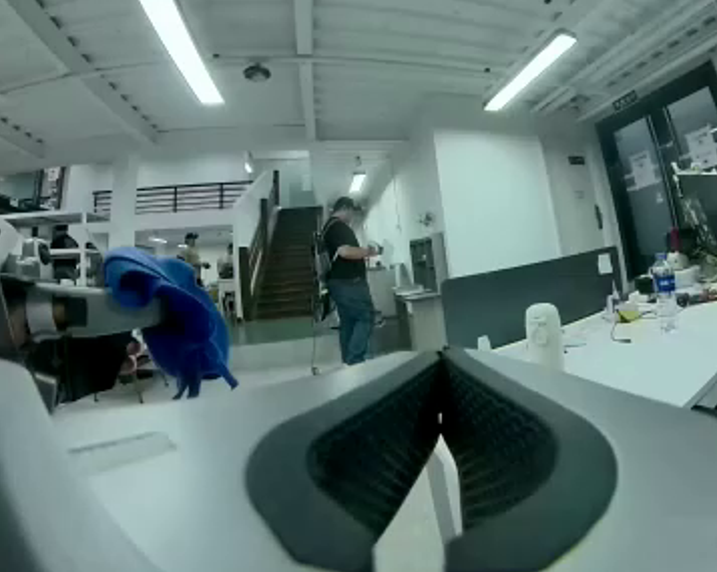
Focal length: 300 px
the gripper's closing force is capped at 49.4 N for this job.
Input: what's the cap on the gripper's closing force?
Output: 49.4 N
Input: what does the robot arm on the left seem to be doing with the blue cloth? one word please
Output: holding
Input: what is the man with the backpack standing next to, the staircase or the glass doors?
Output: he is standing next to the staircase.
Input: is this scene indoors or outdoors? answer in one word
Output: indoors
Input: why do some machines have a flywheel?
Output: a flywheel stores rotational energy and helps keep the machine's speed steady.
Input: The spot at pixel column 282, row 253: how much farther than the spot at pixel column 248, row 294? Use m. Round it.
Output: 0.9 meters
